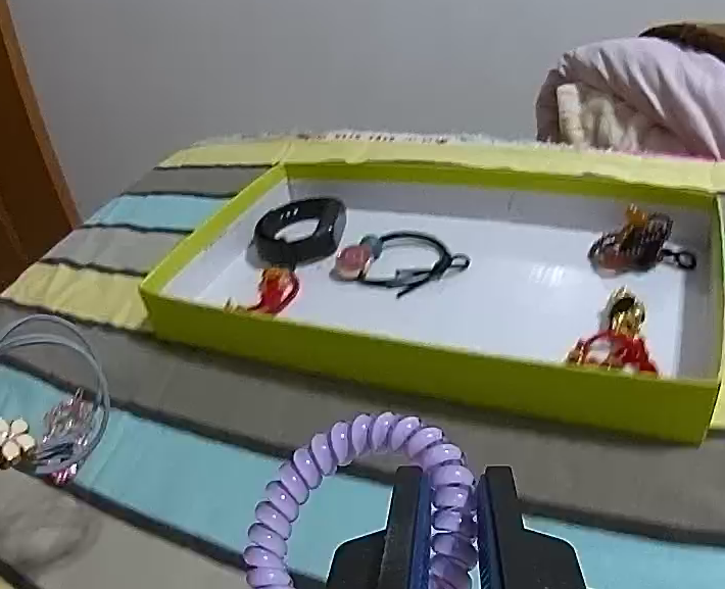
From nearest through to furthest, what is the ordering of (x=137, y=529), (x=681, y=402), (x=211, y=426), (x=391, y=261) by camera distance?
(x=681, y=402)
(x=137, y=529)
(x=211, y=426)
(x=391, y=261)

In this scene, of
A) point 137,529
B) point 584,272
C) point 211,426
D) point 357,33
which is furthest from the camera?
point 357,33

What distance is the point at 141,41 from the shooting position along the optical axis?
122.1 cm

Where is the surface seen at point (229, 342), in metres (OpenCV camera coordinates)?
(-0.065, 0.023, 0.301)

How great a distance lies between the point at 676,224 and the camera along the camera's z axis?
311 mm

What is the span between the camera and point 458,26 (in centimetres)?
126.0

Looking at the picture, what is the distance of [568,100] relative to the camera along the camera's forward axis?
685mm

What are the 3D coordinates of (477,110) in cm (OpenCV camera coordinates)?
(25.3, -42.1, 137.3)

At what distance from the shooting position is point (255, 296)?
0.346 m

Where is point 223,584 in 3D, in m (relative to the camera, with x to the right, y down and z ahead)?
(-0.053, 0.103, 0.207)

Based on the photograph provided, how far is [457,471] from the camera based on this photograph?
129 mm

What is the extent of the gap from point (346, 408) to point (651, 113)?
0.494 metres

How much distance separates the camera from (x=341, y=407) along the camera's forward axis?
0.878 ft

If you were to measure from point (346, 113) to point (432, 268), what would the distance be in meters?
1.105

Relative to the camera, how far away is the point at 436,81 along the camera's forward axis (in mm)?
1328

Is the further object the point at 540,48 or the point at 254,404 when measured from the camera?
the point at 540,48

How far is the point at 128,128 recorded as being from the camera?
4.368 feet

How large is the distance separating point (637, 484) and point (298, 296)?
20.0cm

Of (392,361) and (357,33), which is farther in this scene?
(357,33)

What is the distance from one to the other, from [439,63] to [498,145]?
944mm

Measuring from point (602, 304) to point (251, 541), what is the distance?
0.218 meters

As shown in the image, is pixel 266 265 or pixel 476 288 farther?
pixel 266 265

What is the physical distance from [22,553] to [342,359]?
17.0cm
